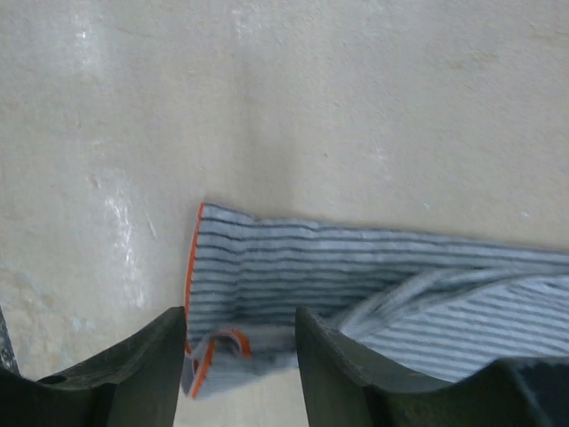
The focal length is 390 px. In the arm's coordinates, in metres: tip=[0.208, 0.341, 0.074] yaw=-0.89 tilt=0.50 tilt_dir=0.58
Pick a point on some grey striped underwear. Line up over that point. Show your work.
Grey striped underwear: at (452, 302)
Where the gripper would land: (233, 261)
Offset right in the image ≈ 0.116 m
Offset up in the image ≈ -0.022 m
Image right, in the arm's axes = (cos(yaw), sin(yaw)) = (cos(-0.89), sin(-0.89)) = (0.629, -0.777)
Image up, in the arm's axes = (-sin(yaw), cos(yaw)) = (0.777, 0.629)
Move = offset right · image right + offset up · image up = 0.116 · (0.629, -0.777) + (-0.022) · (0.777, 0.629) = (0.056, -0.104) m
Target = tip + move = (0.208, 0.341) + (0.056, -0.104) = (0.264, 0.237) m
Distance to move = √(0.056² + (-0.104)²) = 0.118 m
Lined up to begin with (within 0.02 m)? 0.118 ≥ 0.02, so no
